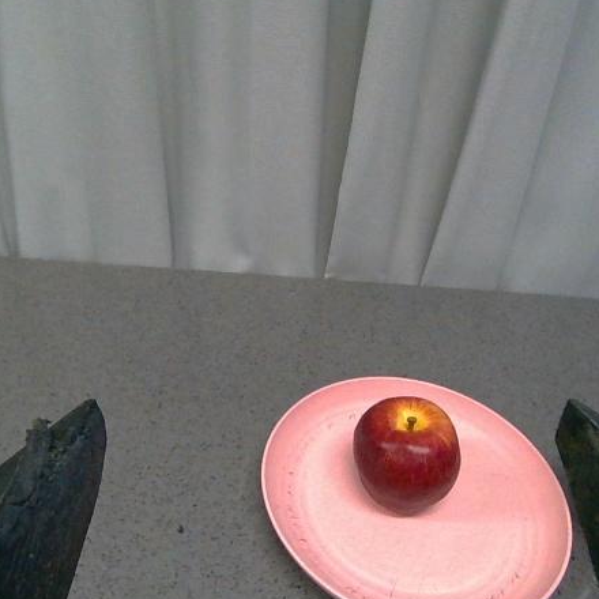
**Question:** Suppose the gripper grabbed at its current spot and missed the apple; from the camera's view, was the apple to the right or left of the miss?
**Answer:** right

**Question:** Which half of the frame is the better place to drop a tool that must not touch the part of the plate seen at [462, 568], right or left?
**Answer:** left

